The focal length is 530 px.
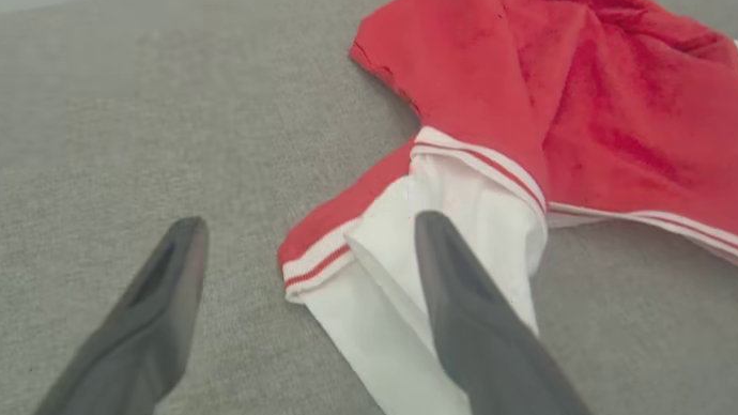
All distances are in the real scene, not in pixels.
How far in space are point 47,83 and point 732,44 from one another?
36.8 cm

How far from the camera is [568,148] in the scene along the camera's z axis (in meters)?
0.249

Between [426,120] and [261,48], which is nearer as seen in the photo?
[426,120]

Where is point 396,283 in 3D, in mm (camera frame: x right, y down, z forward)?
(8, 24, 168)

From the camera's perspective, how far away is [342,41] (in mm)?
319

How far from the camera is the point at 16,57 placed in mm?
298

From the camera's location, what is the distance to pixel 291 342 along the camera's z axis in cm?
19.8

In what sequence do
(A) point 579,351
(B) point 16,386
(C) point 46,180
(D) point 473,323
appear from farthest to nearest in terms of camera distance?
(C) point 46,180 > (A) point 579,351 > (B) point 16,386 > (D) point 473,323

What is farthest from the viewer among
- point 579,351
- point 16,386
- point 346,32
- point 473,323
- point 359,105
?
point 346,32

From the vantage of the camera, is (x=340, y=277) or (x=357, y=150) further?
(x=357, y=150)

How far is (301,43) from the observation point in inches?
12.42

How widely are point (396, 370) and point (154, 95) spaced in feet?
0.630

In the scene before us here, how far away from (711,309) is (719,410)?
4.2cm

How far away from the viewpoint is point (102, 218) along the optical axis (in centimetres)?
22.3

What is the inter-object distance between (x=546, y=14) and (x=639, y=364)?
7.96 inches

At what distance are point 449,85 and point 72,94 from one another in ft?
0.661

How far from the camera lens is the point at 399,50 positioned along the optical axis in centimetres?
27.2

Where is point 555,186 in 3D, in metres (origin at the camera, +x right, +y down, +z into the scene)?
(0.083, -0.009, 0.241)

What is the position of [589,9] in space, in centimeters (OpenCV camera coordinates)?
(12.8, -11.6, 31.0)

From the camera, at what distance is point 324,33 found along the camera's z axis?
0.323 m

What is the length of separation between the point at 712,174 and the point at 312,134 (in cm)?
17.9

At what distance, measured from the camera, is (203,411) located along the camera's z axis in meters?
0.181

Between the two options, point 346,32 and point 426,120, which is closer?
point 426,120
